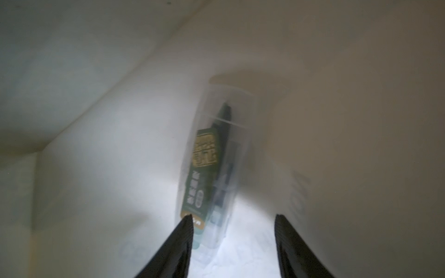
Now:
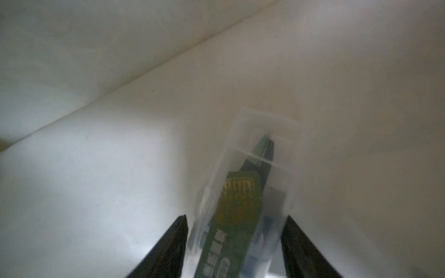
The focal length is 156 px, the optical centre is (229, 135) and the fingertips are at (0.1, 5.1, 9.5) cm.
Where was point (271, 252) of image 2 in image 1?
[237, 188]
